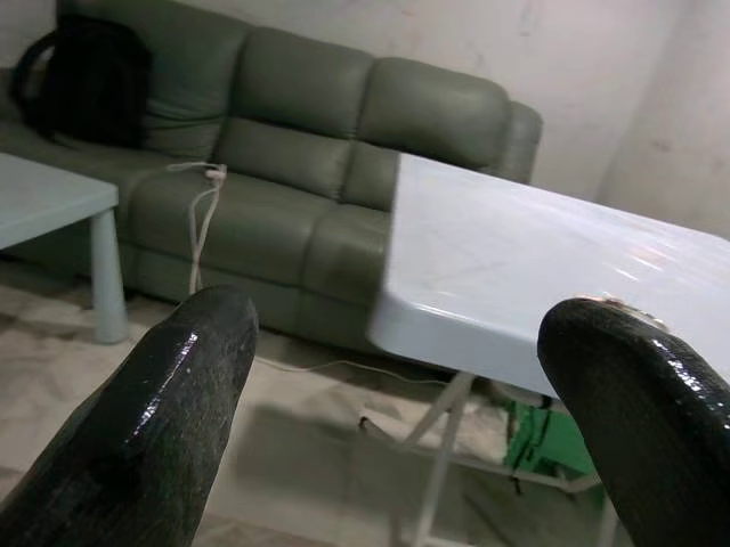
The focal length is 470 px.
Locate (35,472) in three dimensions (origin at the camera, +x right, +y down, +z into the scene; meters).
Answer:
(-0.040, 0.023, 0.055)

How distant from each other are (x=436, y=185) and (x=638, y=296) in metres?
0.362

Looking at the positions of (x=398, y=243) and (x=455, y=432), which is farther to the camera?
(x=455, y=432)

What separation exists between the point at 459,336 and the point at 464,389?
1.609ft

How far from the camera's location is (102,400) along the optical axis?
0.200 feet

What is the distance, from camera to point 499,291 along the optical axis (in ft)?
1.376

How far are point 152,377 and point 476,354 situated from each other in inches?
11.86

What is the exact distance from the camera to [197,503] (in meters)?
0.074

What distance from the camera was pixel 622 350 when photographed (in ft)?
0.250

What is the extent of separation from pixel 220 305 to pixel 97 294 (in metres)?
1.249

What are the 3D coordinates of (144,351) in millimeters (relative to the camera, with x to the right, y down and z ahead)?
(-34, 11, 69)

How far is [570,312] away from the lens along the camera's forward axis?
3.64 inches

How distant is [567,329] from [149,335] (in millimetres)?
77

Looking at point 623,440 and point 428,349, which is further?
point 428,349

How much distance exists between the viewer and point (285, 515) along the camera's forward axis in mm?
910

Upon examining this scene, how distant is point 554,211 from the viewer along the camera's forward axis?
807mm

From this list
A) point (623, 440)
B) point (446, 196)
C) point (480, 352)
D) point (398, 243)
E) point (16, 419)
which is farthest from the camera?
point (16, 419)

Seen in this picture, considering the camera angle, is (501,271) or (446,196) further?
(446,196)

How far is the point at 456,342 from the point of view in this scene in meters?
0.340

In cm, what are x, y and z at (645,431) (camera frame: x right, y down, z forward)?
(4.1, 2.3, 6.9)

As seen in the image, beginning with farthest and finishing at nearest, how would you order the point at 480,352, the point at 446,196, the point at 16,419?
the point at 16,419 → the point at 446,196 → the point at 480,352

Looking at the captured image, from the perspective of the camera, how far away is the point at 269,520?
89.4 cm

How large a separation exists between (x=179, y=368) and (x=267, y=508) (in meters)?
0.974
